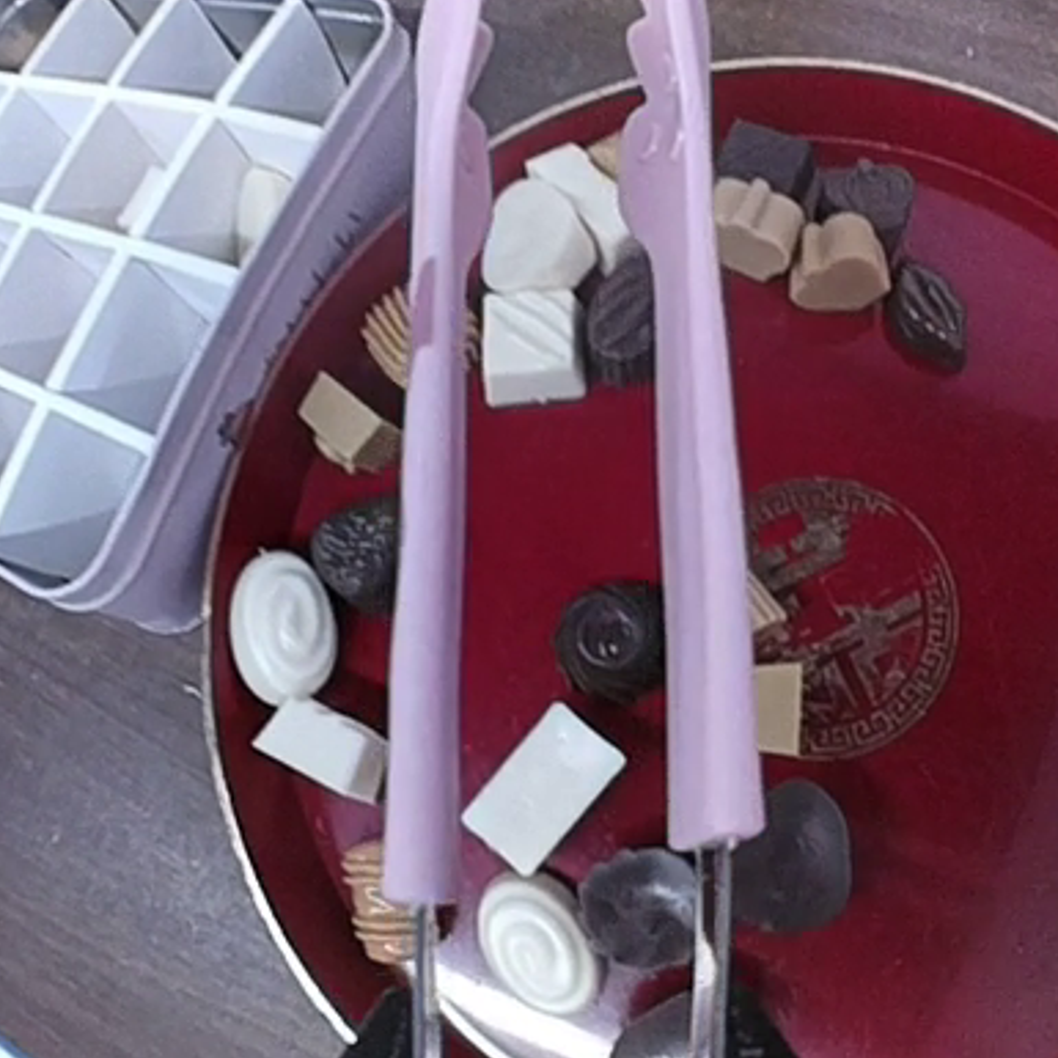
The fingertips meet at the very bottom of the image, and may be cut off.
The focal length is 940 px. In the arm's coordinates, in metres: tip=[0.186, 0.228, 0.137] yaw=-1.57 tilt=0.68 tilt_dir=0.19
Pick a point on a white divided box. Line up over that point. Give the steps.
White divided box: at (23, 300)
Spot straight below the gripper: (642, 896)
Offset right in the image ~ -0.172 m
Offset up in the image ~ 0.158 m
Image right, in the arm's axes = (cos(yaw), sin(yaw)) = (cos(-1.57), sin(-1.57)) = (0.001, -1.000)
Image up, in the arm's axes = (-sin(yaw), cos(yaw)) = (1.000, 0.001)
Move = offset right * image right + offset up * image up = -0.172 * (0.001, -1.000) + 0.158 * (1.000, 0.001) = (0.158, 0.172) m
New position = tip + move = (0.186, 0.228) + (0.158, 0.172) = (0.344, 0.400) m
Distance to move = sqrt(0.158**2 + 0.172**2) = 0.234 m
Lined up to begin with (within 0.02 m)? 0.234 >= 0.02, so no
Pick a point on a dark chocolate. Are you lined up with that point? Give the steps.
Dark chocolate: at (358, 537)
Spot straight below the gripper: (642, 896)
Offset right in the image ~ -0.067 m
Offset up in the image ~ 0.086 m
Image right, in the arm's axes = (cos(yaw), sin(yaw)) = (cos(-1.57), sin(-1.57)) = (0.001, -1.000)
Image up, in the arm's axes = (-sin(yaw), cos(yaw)) = (1.000, 0.001)
Move = offset right * image right + offset up * image up = -0.067 * (0.001, -1.000) + 0.086 * (1.000, 0.001) = (0.086, 0.067) m
New position = tip + move = (0.186, 0.228) + (0.086, 0.067) = (0.272, 0.295) m
Distance to move = sqrt(0.086**2 + 0.067**2) = 0.109 m
Lined up (within 0.02 m)? 0.109 >= 0.02, so no
